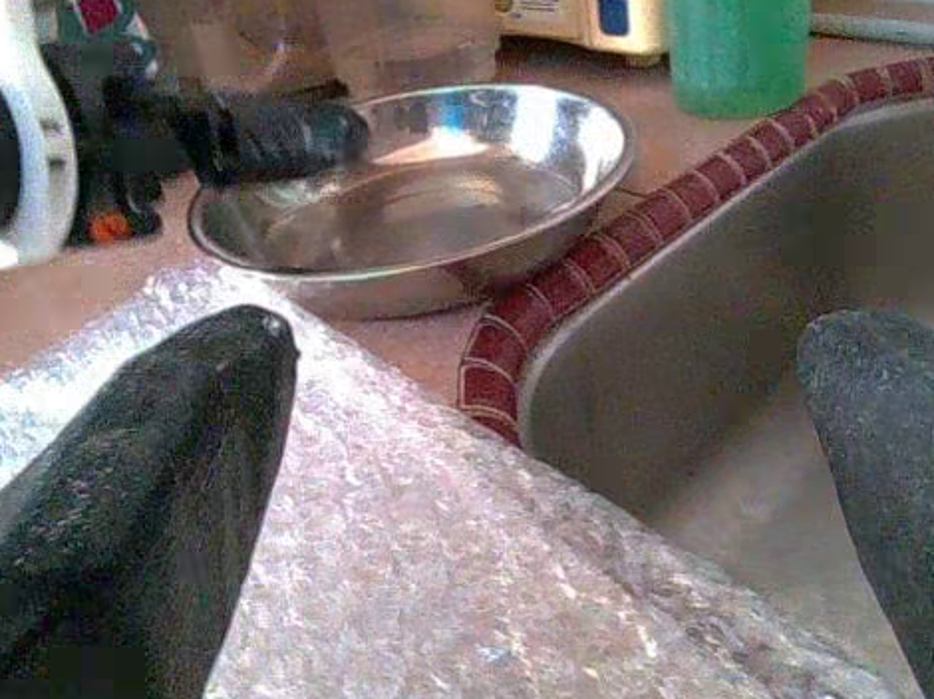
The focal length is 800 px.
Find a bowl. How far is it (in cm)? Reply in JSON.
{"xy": [475, 187], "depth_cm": 33.4}
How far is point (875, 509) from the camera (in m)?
0.083
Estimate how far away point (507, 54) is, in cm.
45.3
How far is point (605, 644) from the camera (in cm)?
13.1
